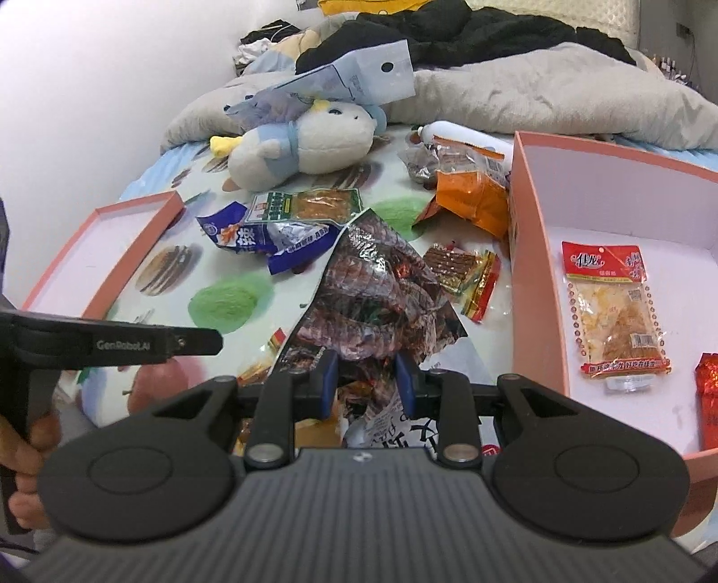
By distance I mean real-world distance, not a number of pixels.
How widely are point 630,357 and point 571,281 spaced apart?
0.10 m

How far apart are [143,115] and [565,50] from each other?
152.7 centimetres

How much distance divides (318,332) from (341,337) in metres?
0.01

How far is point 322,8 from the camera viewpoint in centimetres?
139.4

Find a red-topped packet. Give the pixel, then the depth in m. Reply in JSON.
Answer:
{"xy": [615, 310], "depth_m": 0.255}

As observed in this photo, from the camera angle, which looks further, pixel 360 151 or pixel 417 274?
pixel 360 151

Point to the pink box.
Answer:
(530,269)

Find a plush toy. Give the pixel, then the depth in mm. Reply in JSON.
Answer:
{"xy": [305, 144], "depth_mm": 443}

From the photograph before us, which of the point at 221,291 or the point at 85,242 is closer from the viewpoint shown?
the point at 221,291

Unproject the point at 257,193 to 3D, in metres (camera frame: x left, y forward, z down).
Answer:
(0.172, 0.502, -0.135)

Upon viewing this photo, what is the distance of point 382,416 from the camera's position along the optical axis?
0.431 ft

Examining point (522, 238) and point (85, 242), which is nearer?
point (522, 238)

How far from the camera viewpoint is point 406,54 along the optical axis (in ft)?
1.32

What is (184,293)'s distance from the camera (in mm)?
371

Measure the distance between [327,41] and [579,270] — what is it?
0.77 metres

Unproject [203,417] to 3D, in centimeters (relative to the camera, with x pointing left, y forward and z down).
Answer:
(3.7, 6.5, 3.2)

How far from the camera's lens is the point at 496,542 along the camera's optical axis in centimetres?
3.4

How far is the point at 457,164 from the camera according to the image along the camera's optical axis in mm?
348

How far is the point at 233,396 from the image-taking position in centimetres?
8.1

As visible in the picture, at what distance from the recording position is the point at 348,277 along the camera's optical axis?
0.16 meters

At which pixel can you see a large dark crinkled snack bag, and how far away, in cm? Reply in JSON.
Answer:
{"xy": [377, 292], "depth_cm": 15.5}

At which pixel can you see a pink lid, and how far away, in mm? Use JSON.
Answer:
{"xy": [112, 251], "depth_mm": 475}
